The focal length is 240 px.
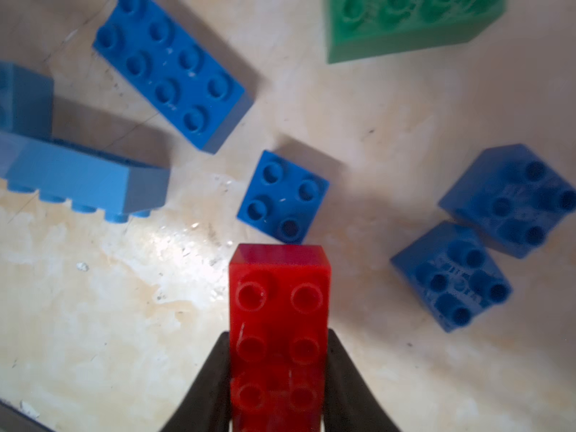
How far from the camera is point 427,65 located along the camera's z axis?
11.5 cm

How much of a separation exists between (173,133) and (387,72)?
0.109 metres

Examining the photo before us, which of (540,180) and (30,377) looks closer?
(540,180)

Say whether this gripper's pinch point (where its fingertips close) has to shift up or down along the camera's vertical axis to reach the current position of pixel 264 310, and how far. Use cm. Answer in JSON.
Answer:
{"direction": "up", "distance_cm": 2.2}

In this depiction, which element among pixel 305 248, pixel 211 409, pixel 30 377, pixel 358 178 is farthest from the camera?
pixel 30 377

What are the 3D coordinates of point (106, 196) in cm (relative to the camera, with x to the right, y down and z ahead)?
(-7.5, -0.8, 9.5)

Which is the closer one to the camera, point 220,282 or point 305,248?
point 305,248

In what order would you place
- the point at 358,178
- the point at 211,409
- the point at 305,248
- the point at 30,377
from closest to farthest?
1. the point at 211,409
2. the point at 305,248
3. the point at 358,178
4. the point at 30,377

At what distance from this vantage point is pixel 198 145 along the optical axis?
0.104 metres

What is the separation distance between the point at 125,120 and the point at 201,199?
5.6 cm

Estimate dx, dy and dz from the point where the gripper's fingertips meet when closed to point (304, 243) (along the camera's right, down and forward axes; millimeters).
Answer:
(14, -36, 31)

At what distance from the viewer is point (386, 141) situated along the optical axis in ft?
0.392

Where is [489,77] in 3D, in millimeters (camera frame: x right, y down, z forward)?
(91, -59, 115)

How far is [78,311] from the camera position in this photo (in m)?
0.136

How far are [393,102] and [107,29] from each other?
130 mm

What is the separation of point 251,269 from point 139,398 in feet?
0.437

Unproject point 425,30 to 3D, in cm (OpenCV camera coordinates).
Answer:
(5.4, -6.8, 9.8)

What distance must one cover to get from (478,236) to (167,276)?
156mm

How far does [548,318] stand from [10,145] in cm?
25.7

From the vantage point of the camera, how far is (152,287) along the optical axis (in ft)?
0.434

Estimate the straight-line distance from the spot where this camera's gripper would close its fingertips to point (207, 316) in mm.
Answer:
55

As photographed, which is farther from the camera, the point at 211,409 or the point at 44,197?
the point at 44,197

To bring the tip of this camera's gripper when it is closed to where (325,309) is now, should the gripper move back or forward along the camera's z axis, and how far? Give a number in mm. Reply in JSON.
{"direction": "back", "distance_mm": 18}

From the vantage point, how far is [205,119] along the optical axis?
10.0cm

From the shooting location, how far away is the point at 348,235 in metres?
0.125

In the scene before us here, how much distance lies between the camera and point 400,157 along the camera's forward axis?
0.120 meters

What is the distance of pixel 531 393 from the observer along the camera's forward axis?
0.430 feet
